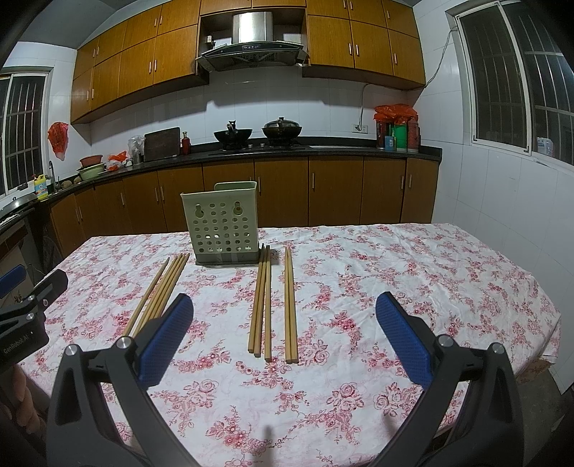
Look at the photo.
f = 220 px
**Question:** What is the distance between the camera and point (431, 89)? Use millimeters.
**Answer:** Close to 1336 millimeters.

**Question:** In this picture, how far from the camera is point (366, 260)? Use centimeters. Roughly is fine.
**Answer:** The camera is 42 centimeters from point (366, 260).

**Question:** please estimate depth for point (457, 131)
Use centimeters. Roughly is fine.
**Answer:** Depth: 120 centimeters.

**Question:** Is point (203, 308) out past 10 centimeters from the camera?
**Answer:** Yep.

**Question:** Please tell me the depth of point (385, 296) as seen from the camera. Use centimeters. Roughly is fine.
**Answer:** It's 10 centimeters away.

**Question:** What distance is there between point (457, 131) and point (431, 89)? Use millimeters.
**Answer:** Roughly 522 millimeters in a straight line.

